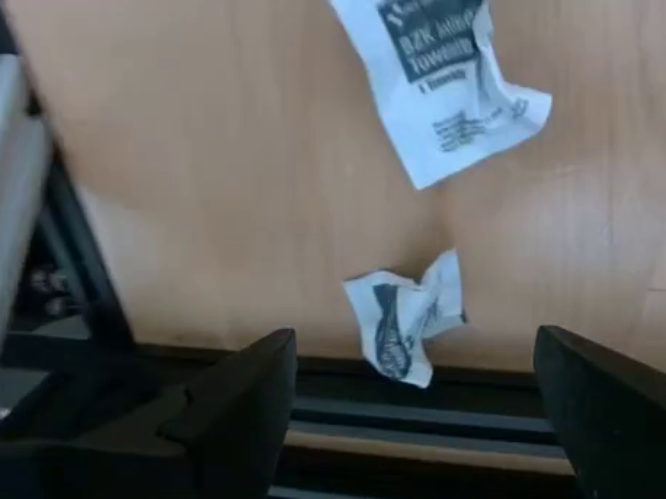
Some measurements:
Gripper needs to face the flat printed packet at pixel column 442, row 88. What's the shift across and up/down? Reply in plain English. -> 0.7 centimeters right and 5.6 centimeters up to line up with the flat printed packet at pixel column 442, row 88.
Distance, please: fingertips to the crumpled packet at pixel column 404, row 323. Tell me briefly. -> Something like 4.7 centimeters.
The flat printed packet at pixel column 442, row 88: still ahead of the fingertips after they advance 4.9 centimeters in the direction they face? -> no
